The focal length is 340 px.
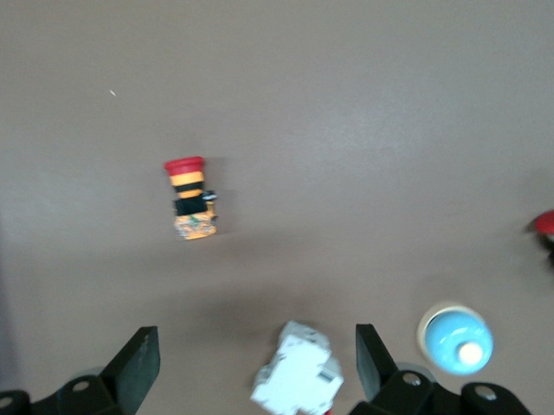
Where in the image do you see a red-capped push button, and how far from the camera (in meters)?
(192, 199), 0.315 meters

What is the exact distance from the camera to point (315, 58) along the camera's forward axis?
32.7 cm

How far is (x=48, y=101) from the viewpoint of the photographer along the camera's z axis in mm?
342

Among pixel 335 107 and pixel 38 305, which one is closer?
pixel 335 107

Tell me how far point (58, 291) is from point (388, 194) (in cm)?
36.1

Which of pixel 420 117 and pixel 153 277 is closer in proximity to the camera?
pixel 420 117

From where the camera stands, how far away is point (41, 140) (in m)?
0.345

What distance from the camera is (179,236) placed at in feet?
1.132

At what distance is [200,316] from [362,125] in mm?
256

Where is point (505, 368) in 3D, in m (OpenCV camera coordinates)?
(0.231, 0.164, 0.339)

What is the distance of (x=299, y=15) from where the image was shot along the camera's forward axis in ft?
1.065

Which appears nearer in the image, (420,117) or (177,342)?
(420,117)

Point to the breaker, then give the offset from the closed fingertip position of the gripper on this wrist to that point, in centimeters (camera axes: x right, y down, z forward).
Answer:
(299,377), offset (3.0, 9.9, 14.9)

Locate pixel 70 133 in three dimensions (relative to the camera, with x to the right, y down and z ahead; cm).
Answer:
(-21.6, -7.8, 34.4)

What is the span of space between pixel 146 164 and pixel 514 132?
1.200 ft

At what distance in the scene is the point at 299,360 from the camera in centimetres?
31.1

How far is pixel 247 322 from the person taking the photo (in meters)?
0.348

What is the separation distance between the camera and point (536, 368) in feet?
1.106

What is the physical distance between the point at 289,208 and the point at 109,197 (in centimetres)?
18.7
